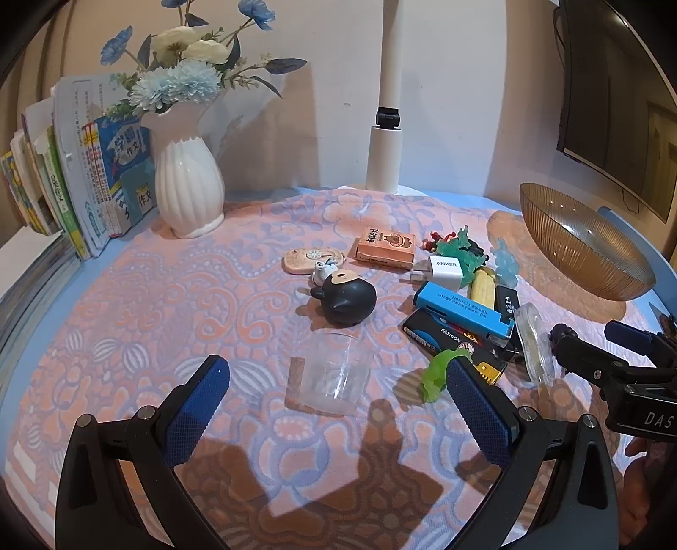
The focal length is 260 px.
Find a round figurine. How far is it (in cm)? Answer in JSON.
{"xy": [347, 298], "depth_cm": 17.0}
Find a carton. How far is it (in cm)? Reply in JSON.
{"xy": [385, 248], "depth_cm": 23.8}
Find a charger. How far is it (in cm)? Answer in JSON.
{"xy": [442, 271], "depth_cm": 20.4}
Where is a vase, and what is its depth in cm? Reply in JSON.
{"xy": [188, 186], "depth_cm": 24.6}
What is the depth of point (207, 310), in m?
0.194
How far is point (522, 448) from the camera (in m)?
0.046
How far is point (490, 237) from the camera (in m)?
0.303
